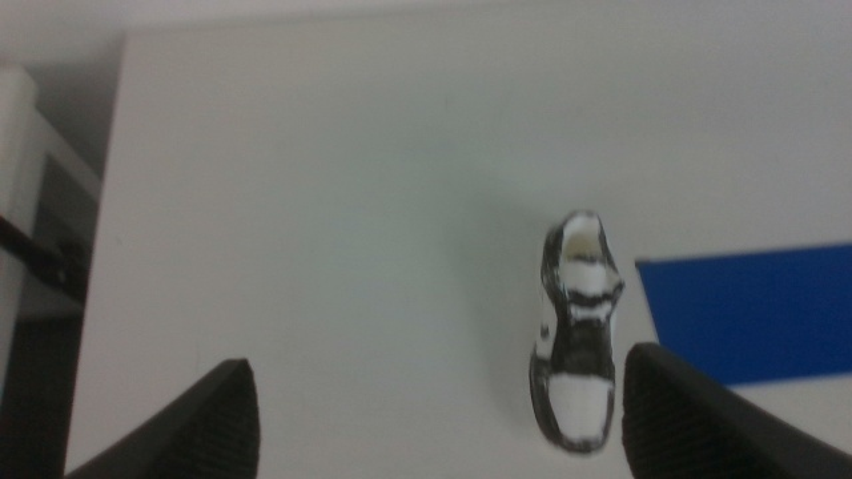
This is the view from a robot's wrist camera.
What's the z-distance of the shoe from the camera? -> 36.5 centimetres
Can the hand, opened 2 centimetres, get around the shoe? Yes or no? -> no
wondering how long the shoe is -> 15.2 centimetres
